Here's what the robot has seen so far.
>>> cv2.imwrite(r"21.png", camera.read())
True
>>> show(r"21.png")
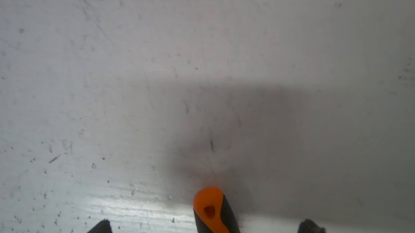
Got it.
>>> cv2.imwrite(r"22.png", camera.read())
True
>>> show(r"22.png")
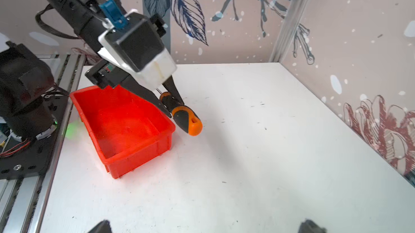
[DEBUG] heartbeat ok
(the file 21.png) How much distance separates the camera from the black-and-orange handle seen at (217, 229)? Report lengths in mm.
Approximately 111 millimetres.
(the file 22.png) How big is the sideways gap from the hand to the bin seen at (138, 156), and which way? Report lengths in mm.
My estimate is 117 millimetres to the left.
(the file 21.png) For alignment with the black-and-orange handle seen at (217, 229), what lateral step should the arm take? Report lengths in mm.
Around 8 millimetres to the right.
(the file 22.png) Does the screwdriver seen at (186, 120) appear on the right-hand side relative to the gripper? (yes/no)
no
